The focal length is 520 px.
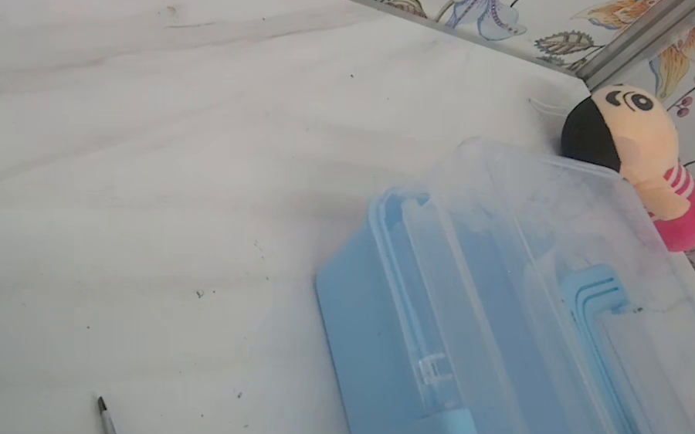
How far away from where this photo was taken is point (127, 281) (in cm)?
24.3

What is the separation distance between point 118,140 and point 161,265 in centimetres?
7.4

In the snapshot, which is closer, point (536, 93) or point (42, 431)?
point (42, 431)

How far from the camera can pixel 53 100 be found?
26.8 centimetres

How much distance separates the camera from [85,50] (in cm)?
29.7

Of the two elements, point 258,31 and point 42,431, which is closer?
point 42,431

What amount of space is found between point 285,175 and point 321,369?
0.401 feet

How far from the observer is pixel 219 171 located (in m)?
0.311

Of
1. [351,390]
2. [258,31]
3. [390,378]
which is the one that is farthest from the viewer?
[258,31]

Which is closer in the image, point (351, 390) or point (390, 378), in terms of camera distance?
point (390, 378)

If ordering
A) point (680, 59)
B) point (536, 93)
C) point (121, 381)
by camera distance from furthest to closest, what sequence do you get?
1. point (680, 59)
2. point (536, 93)
3. point (121, 381)

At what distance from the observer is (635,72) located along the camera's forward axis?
794mm

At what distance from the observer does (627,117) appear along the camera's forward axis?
53.6 centimetres

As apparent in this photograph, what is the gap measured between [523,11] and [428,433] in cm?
59.1

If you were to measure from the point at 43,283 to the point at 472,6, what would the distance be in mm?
563

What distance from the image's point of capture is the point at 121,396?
0.708 feet

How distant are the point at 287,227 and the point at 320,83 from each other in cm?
14.1

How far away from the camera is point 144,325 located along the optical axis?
23.7 centimetres

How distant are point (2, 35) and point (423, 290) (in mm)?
257

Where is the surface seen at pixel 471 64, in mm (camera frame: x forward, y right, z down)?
(587, 129, -153)

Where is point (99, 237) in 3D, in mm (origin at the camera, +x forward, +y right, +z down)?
(245, -124, 10)

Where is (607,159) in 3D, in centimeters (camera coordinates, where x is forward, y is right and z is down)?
(55.0, 25.3, -5.2)

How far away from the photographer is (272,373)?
264mm
